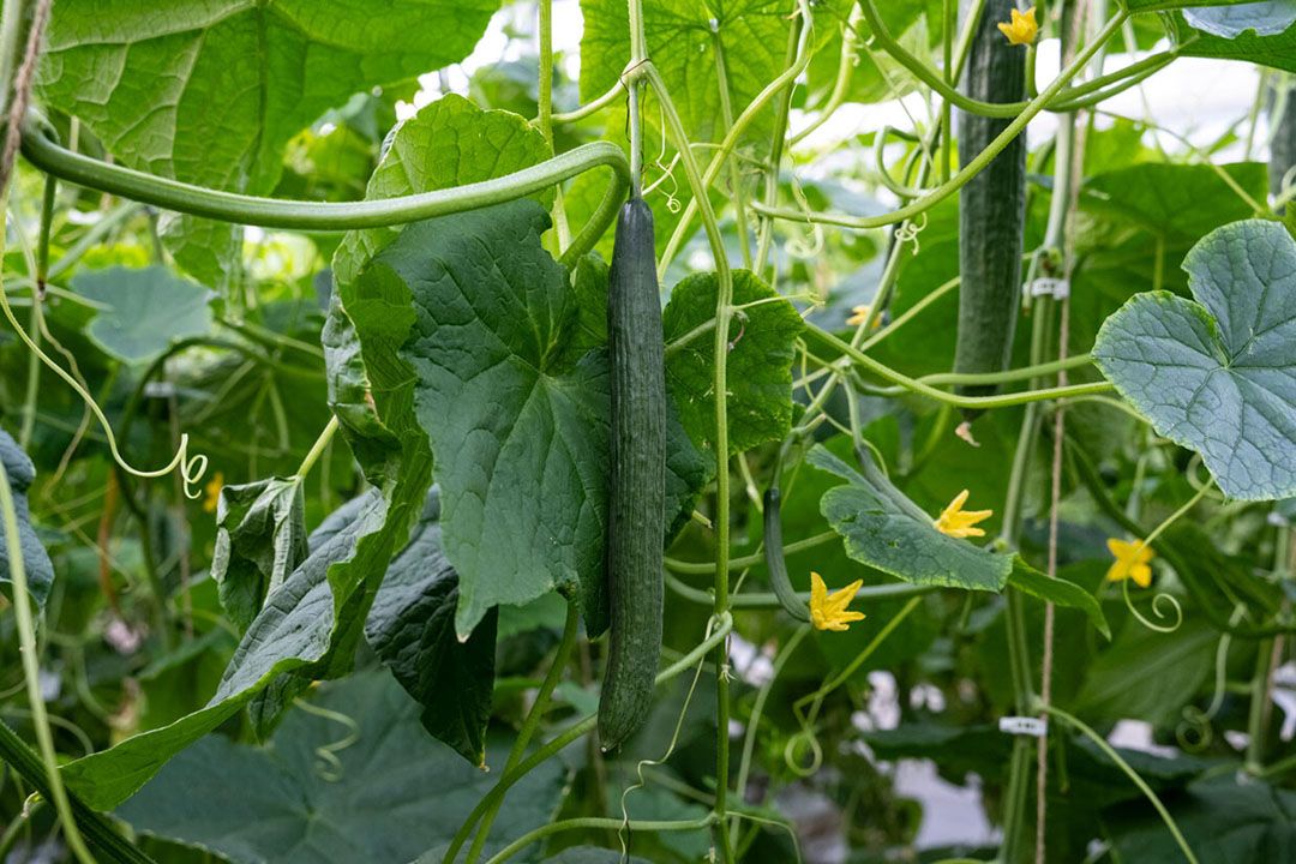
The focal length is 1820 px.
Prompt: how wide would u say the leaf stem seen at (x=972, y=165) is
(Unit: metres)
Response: 0.008

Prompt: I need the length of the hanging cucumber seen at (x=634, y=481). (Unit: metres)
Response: 0.301

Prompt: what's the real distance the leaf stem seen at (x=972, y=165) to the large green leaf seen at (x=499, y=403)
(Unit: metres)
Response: 0.393

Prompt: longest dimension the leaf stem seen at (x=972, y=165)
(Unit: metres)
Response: 0.274

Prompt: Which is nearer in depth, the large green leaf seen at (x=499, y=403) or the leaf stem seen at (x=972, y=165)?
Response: large green leaf

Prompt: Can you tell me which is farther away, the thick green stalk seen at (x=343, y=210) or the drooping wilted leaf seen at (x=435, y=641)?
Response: drooping wilted leaf

